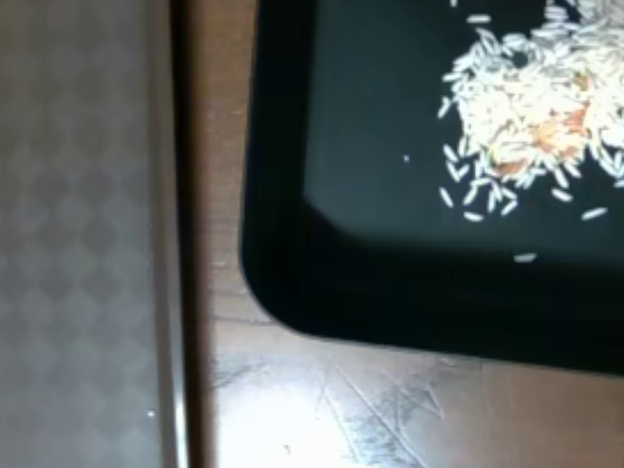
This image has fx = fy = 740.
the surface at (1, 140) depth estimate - 263 millimeters
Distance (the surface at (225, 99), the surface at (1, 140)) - 84 millimeters
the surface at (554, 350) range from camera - 231 millimeters
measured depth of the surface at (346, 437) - 259 millimeters
